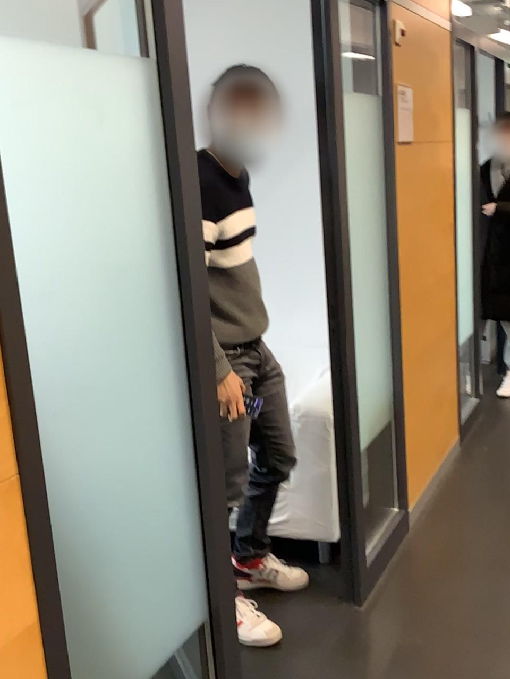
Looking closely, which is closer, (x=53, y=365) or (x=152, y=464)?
(x=53, y=365)

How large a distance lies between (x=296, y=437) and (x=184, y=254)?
162 cm

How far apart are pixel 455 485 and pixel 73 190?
9.43ft

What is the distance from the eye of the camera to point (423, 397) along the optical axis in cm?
381

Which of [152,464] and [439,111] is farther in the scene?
[439,111]

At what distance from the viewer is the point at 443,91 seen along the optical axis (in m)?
4.07

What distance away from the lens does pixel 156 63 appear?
1.71 meters

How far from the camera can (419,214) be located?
3739 millimetres

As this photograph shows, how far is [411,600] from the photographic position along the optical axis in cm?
291

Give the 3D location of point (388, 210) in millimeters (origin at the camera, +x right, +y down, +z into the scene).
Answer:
(521, -506, 3309)

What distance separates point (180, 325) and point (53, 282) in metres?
0.43

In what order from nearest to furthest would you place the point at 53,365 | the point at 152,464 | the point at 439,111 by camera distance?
the point at 53,365
the point at 152,464
the point at 439,111

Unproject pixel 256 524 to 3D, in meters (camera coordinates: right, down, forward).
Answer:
(0.01, 0.67, 3.05)

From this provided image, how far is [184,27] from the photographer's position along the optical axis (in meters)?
3.71

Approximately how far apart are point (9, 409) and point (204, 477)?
0.73m

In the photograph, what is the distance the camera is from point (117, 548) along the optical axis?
5.41 feet

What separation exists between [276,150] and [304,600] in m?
1.98

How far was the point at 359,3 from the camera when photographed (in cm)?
309

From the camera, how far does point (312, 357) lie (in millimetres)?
3944

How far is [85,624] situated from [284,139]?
2.74 meters

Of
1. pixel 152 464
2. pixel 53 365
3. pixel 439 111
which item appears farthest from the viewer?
pixel 439 111

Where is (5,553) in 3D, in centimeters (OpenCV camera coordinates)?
(-39, 33, 132)
